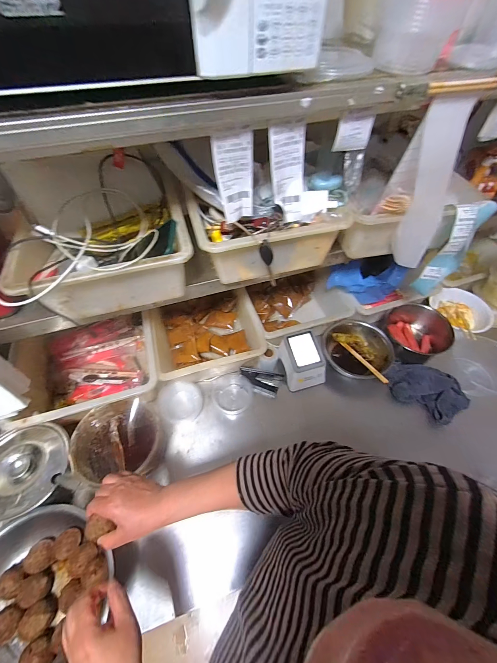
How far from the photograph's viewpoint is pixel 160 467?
61.6 centimetres

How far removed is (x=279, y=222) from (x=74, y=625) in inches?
23.95

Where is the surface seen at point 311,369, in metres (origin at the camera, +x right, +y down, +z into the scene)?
(0.160, 0.098, 0.695)

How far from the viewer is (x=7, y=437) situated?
55.3cm

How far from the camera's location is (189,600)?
0.52 metres

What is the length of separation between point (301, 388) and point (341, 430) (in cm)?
16.3

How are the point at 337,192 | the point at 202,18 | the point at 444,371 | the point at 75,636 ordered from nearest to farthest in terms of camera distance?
the point at 202,18 → the point at 75,636 → the point at 337,192 → the point at 444,371

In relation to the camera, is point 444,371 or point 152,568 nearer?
point 152,568

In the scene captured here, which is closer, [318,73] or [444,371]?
[318,73]

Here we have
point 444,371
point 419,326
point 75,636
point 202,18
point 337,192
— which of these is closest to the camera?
point 202,18

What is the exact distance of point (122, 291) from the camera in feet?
1.55

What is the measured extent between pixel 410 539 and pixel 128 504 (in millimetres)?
369

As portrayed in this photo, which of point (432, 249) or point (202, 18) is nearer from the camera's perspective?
point (202, 18)

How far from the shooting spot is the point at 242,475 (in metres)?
0.40

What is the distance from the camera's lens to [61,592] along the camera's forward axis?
48.0 centimetres

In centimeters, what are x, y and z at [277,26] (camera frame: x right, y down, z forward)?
(2.9, -30.1, 26.9)

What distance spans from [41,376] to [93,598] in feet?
1.81

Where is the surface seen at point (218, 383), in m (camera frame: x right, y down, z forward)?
(-0.078, 0.137, 0.719)

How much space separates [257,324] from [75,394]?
0.51 m

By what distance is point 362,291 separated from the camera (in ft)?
2.50

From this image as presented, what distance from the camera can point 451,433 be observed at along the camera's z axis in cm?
102.2

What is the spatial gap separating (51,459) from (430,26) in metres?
0.91

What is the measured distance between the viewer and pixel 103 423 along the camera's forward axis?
0.62 metres
